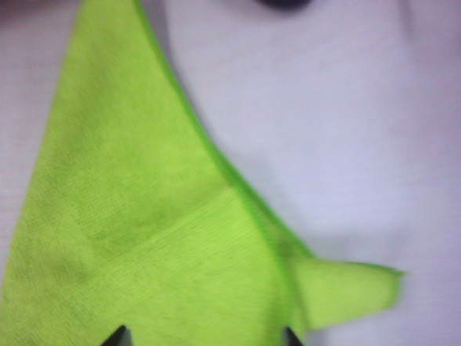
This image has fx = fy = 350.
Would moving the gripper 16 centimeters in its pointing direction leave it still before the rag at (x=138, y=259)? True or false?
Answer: False.
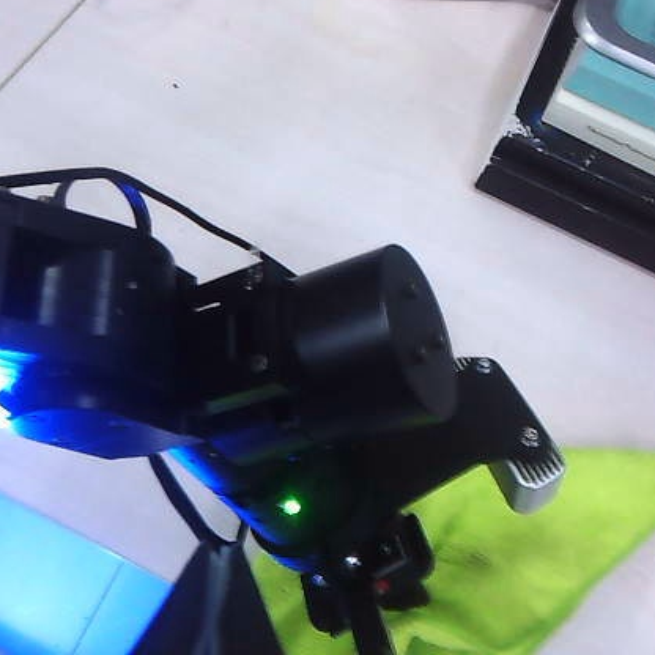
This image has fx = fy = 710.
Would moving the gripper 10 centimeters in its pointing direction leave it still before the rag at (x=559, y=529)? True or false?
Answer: True.
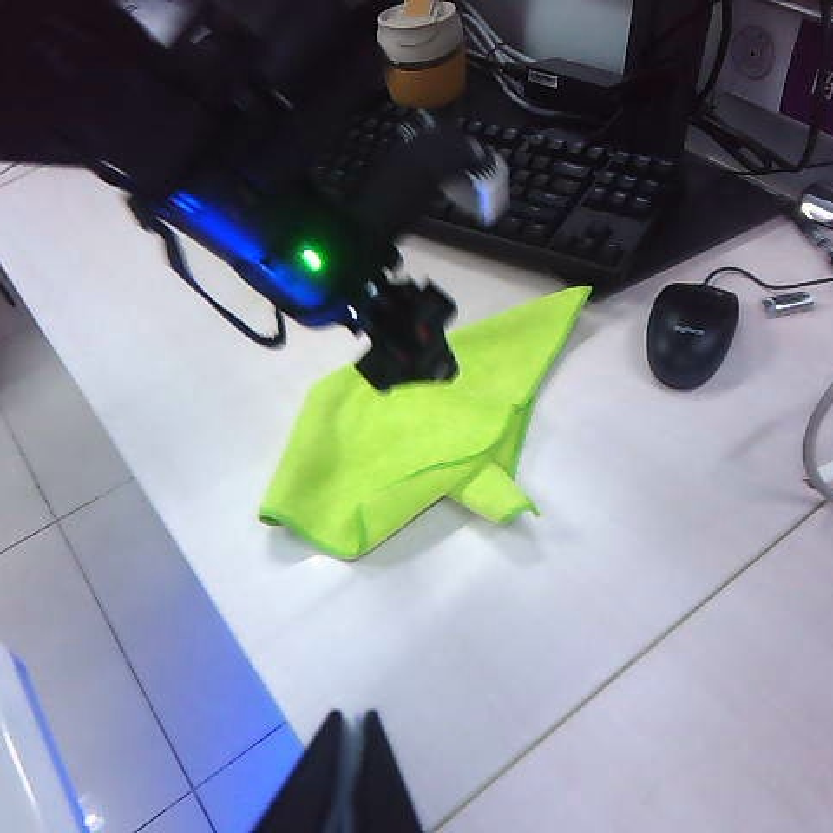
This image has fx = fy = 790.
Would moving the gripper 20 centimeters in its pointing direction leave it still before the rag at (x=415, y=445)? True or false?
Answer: True.
